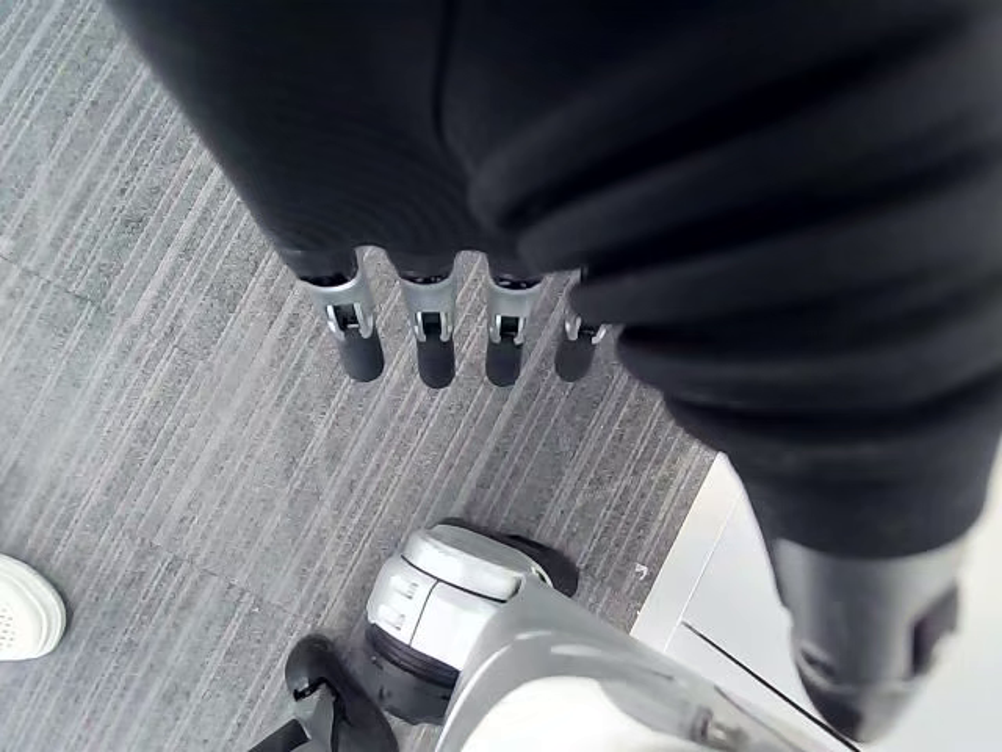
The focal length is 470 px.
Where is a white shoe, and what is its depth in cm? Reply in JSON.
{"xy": [24, 603], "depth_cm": 52.1}
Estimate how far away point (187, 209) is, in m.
0.55
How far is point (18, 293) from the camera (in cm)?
53.0
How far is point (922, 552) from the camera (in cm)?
7.6
